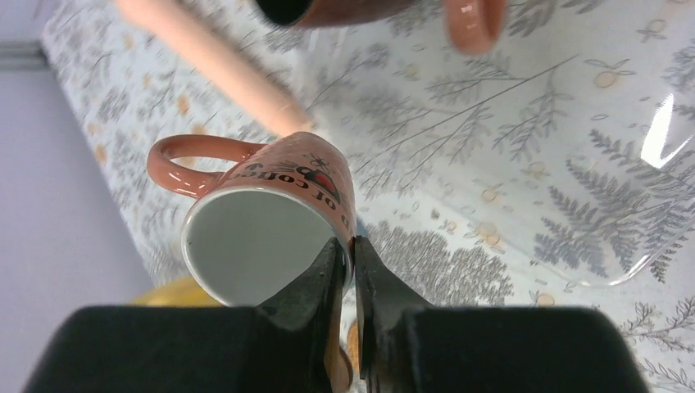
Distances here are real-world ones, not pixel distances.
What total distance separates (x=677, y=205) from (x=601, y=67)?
81mm

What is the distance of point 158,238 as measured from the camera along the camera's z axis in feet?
1.696

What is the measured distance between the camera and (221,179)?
140mm

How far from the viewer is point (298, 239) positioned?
0.530 feet

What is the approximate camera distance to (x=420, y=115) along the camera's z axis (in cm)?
24.0

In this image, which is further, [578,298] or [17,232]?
[17,232]

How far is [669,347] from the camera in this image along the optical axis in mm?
203

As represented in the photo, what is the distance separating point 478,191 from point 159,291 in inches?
13.23

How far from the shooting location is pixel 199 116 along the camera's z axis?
37.2 centimetres

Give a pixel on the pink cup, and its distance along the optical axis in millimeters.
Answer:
(271, 222), 158 millimeters

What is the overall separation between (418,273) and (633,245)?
139 millimetres

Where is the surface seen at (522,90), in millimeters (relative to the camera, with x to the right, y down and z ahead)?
(98, -63, 201)

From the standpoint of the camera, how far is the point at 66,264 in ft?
1.874

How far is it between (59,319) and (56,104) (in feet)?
1.169

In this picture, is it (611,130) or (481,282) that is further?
(481,282)

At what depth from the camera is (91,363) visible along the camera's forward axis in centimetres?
3.1

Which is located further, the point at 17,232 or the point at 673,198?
the point at 17,232

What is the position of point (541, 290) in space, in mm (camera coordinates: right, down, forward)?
(126, 59, 233)
